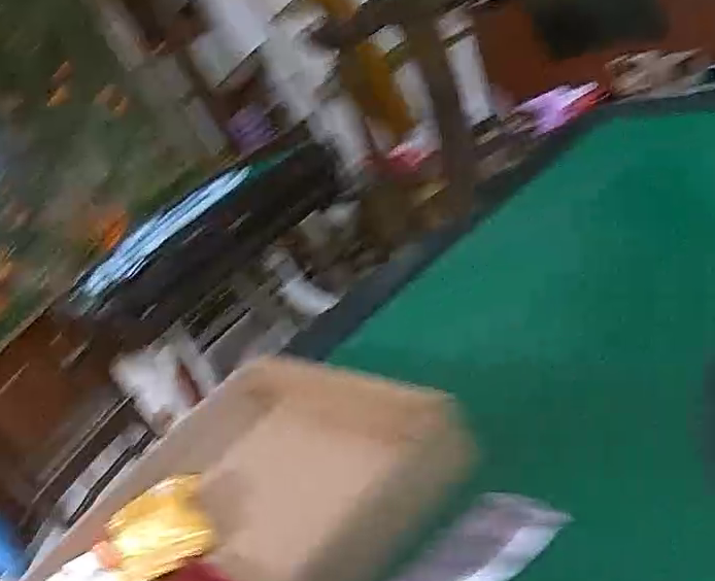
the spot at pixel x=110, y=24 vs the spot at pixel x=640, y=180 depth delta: 2.6 m.
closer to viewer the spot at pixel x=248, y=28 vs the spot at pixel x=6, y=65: The spot at pixel x=6, y=65.
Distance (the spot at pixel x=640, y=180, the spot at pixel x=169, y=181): 3.1 m.
